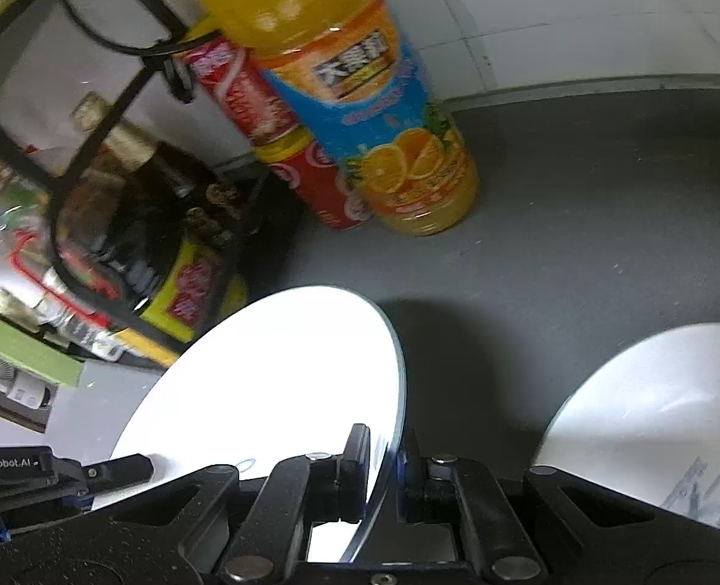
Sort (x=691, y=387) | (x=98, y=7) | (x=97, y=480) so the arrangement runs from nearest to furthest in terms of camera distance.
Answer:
(x=691, y=387)
(x=97, y=480)
(x=98, y=7)

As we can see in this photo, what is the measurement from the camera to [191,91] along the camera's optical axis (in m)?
0.293

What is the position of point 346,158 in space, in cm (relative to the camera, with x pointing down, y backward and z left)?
(-8.0, -26.4, 0.9)

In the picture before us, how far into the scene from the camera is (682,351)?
0.562 ft

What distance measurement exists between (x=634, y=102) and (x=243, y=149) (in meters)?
0.337

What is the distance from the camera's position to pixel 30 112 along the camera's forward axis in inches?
15.47

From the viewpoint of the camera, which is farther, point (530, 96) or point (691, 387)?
point (530, 96)

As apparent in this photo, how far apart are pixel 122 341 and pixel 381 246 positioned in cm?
20.7

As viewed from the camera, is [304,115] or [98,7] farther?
[98,7]

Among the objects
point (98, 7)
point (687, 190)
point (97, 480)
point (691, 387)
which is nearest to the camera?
point (691, 387)

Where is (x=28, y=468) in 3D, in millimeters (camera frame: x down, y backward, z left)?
(80, -164, 162)

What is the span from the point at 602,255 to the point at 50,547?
28.2 centimetres

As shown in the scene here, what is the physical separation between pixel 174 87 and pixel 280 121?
86 mm

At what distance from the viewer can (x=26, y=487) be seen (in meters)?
0.162

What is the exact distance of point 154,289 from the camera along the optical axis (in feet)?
0.923

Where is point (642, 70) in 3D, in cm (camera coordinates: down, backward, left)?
(-15.2, -23.2, -18.3)

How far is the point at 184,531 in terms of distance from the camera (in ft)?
0.201

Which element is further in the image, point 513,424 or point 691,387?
point 513,424

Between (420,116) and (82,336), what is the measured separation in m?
0.399

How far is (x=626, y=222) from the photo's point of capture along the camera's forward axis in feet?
0.805

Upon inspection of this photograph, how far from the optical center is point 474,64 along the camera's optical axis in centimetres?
28.0

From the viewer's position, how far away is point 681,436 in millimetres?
175

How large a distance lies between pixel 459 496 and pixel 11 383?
57.76 inches
